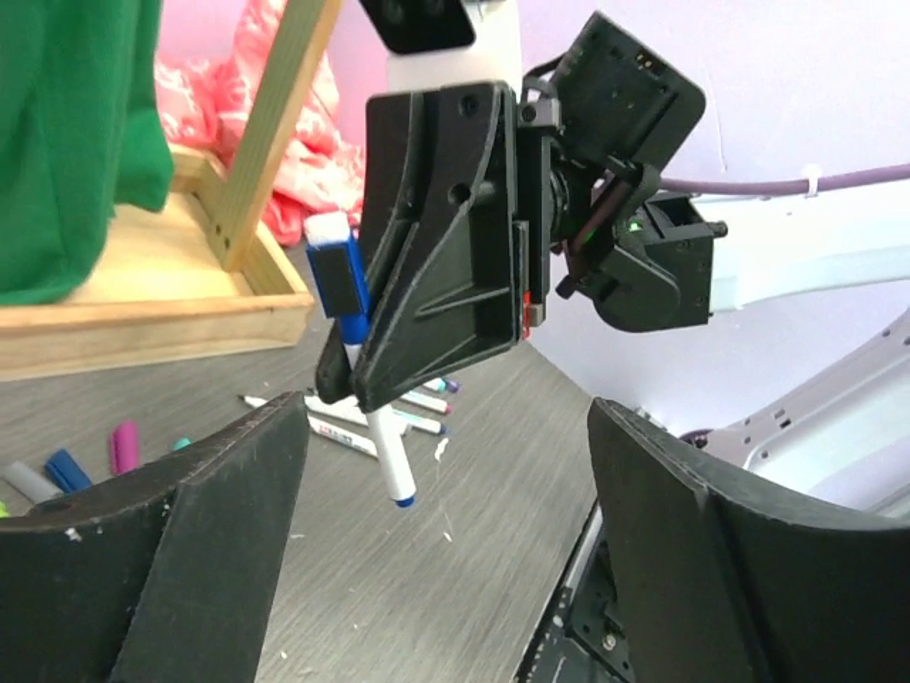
Please say if the marker at (434,404) is on the left or right of the tool.
(A) left
(B) right
-> (A) left
Tell me how much farther the gripper must advance to line up with the marker at (434,404).
(A) 102 millimeters
(B) 218 millimeters
(C) 466 millimeters
-> (B) 218 millimeters
